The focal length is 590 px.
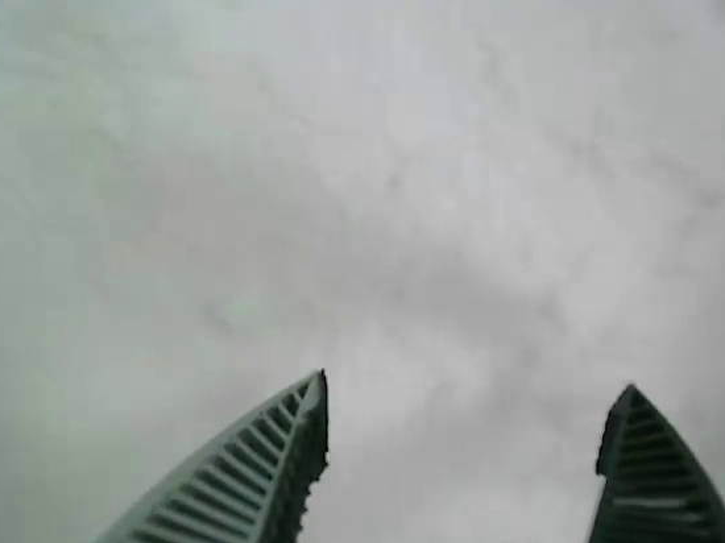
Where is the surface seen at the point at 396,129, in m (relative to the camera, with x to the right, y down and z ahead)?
(0.007, -0.030, 0.127)

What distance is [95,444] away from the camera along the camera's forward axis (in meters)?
0.143

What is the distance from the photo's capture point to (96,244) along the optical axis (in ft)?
0.448

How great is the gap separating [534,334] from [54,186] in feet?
0.368

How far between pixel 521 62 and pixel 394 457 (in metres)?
0.090

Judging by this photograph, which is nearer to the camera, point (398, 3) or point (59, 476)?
point (398, 3)

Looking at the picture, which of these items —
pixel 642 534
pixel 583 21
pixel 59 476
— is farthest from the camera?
pixel 59 476

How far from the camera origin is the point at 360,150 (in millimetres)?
128

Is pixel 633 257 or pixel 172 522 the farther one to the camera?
pixel 633 257

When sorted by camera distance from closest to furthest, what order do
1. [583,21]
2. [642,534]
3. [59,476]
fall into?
[642,534]
[583,21]
[59,476]

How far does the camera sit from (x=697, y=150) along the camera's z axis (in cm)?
12.2

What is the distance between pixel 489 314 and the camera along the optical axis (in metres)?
0.130

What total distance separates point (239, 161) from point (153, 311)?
4.0 cm

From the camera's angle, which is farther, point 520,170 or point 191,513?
point 520,170

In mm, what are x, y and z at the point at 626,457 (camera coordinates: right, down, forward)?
(43, 30, 97)

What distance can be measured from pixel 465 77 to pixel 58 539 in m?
0.146

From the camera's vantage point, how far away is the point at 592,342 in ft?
0.422

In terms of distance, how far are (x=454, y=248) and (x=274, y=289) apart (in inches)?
1.61

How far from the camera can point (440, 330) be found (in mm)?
131

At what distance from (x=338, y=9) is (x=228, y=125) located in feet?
0.110

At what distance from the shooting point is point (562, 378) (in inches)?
5.12

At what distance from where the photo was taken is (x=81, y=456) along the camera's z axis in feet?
0.471

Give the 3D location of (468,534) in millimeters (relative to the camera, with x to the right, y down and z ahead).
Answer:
(24, 60, 136)
